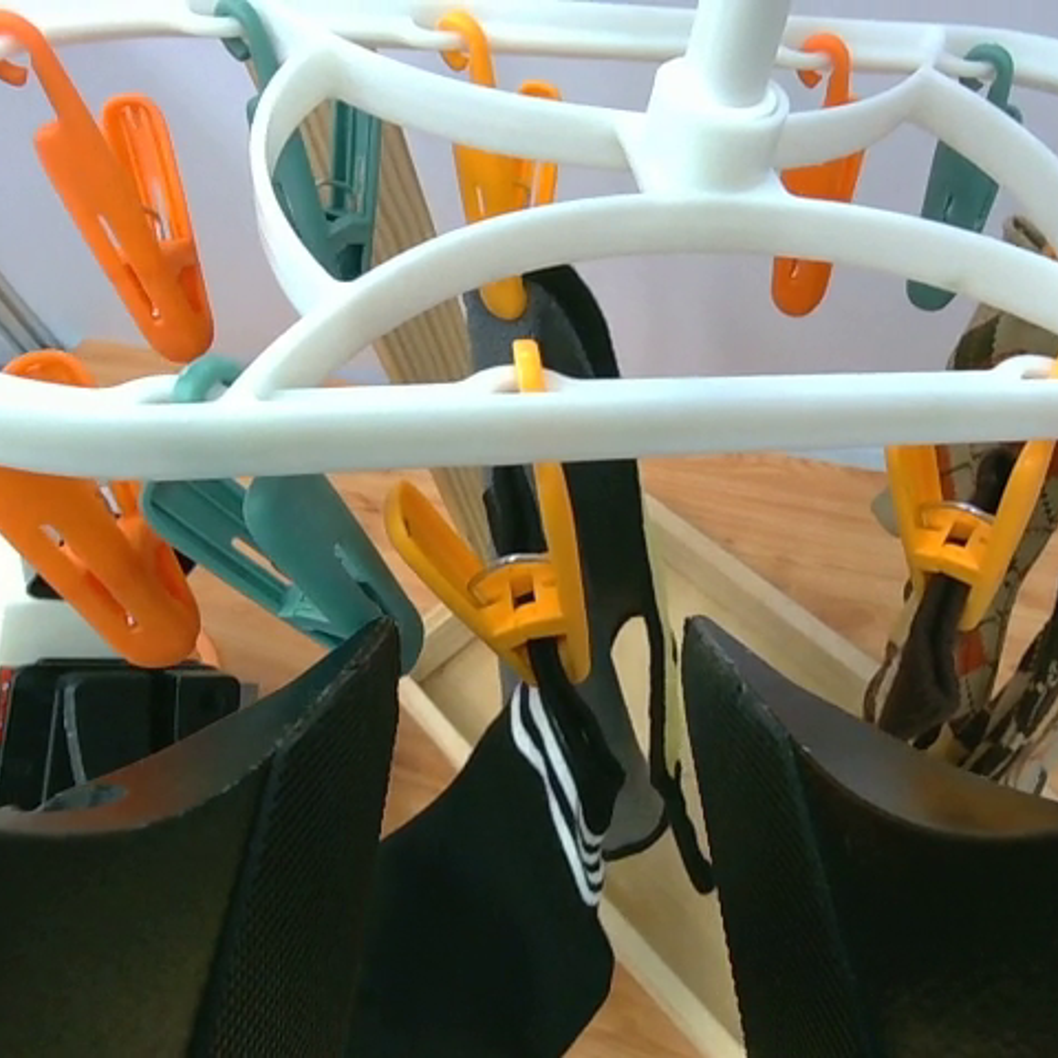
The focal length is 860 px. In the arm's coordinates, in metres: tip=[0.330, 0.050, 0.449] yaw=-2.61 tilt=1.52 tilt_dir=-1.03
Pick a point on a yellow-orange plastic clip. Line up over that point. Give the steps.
Yellow-orange plastic clip: at (521, 600)
Where the gripper would land: (541, 641)
Error right in the picture: about -0.003 m
Error up in the picture: about 0.005 m
Picture right, in the arm's axes = (cos(yaw), sin(yaw)) = (cos(-2.61), sin(-2.61)) = (-0.862, -0.507)
Picture up, in the arm's axes = (-sin(yaw), cos(yaw)) = (0.507, -0.862)
Move = error right * picture right + error up * picture up = -0.003 * (-0.862, -0.507) + 0.005 * (0.507, -0.862) = (0.005, -0.003) m
Goal = tip + move = (0.330, 0.050) + (0.005, -0.003) = (0.335, 0.047) m
Length of the move = sqrt(0.005^2 + (-0.003)^2) = 0.006 m
Lined up to begin with (within 0.02 m)? 0.006 < 0.02, so yes
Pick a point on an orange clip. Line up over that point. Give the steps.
Orange clip: at (113, 175)
Where the gripper would land: (541, 641)
Error right in the picture: about -0.085 m
Error up in the picture: about 0.093 m
Picture right, in the arm's axes = (cos(yaw), sin(yaw)) = (cos(-2.61), sin(-2.61)) = (-0.862, -0.507)
Picture up, in the arm's axes = (-sin(yaw), cos(yaw)) = (0.507, -0.862)
Move = error right * picture right + error up * picture up = -0.085 * (-0.862, -0.507) + 0.093 * (0.507, -0.862) = (0.120, -0.037) m
Goal = tip + move = (0.330, 0.050) + (0.120, -0.037) = (0.450, 0.013) m
Length of the move = sqrt(0.120^2 + (-0.037)^2) = 0.126 m
Lined up to begin with (within 0.02 m)? 0.126 >= 0.02, so no
